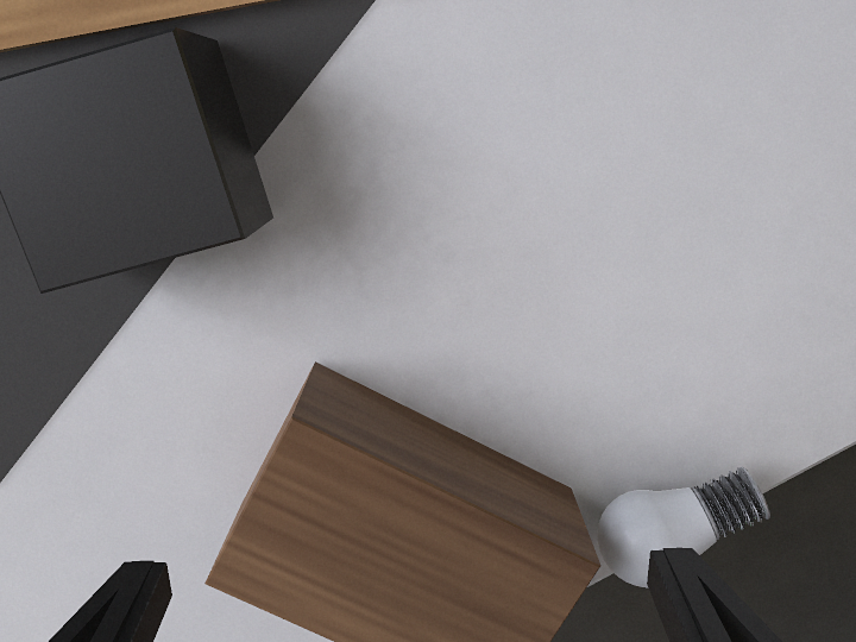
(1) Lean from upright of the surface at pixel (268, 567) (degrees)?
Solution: 90
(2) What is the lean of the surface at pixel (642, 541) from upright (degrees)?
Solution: 58
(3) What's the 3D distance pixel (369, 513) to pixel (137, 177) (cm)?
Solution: 7
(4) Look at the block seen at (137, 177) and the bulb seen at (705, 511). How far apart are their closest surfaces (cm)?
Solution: 9
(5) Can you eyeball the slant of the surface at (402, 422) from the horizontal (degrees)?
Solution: 90
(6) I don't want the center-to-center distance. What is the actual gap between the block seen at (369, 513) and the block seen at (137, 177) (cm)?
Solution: 3
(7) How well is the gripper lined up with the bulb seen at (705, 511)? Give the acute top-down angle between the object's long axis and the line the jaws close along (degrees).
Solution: 24
